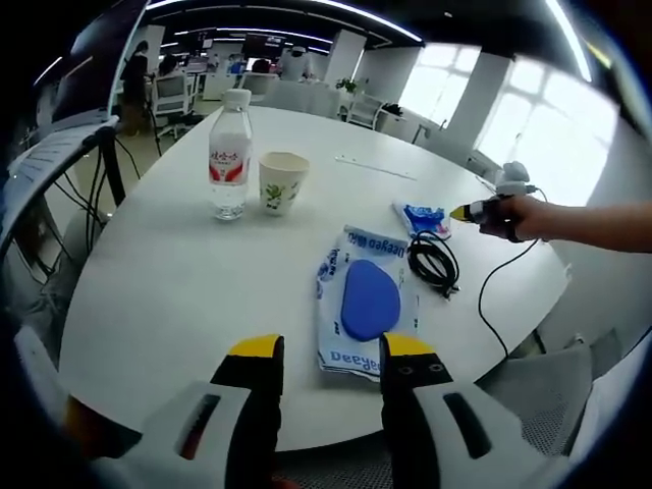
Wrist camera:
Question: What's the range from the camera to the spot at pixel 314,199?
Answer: approx. 14.9 inches

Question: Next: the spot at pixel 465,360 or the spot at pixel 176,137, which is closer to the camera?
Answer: the spot at pixel 465,360

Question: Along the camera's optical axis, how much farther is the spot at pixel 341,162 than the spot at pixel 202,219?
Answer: approx. 11.4 inches

